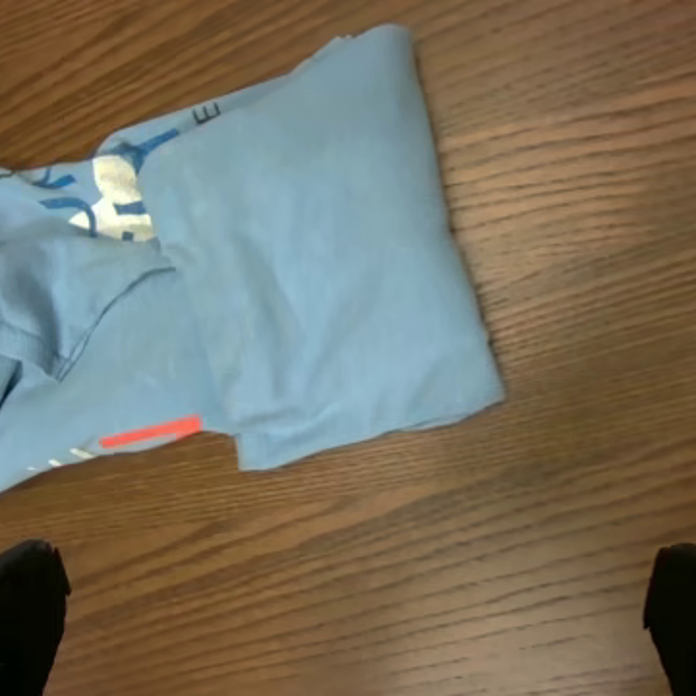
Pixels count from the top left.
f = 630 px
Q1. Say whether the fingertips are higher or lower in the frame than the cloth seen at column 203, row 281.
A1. Lower.

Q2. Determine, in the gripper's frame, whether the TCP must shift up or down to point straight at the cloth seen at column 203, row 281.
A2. Down.

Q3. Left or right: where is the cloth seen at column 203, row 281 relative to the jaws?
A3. Left.

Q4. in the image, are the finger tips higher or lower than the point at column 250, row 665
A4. Higher.

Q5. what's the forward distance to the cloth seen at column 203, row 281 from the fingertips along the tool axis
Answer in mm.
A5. Roughly 212 millimeters.

